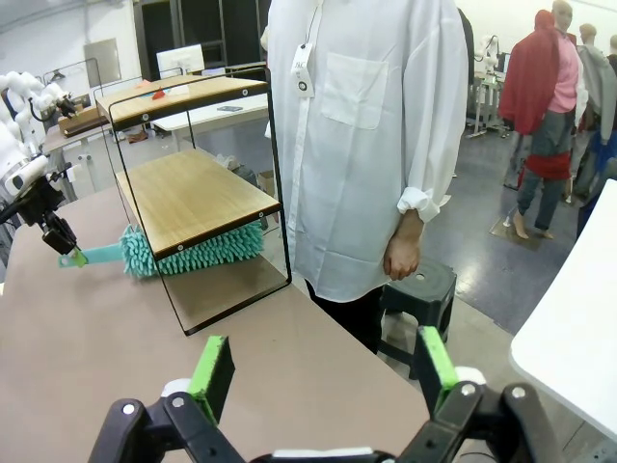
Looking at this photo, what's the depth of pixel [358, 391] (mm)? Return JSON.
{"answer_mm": 430}
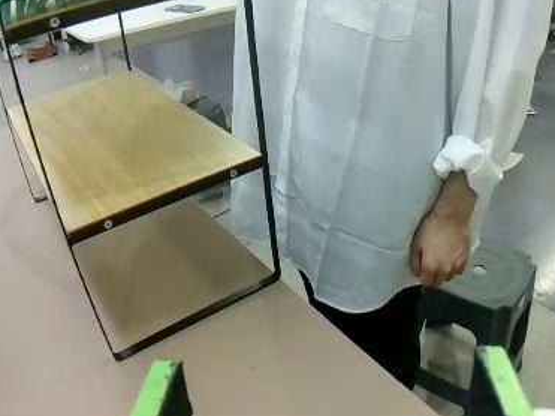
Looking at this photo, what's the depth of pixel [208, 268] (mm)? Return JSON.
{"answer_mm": 648}
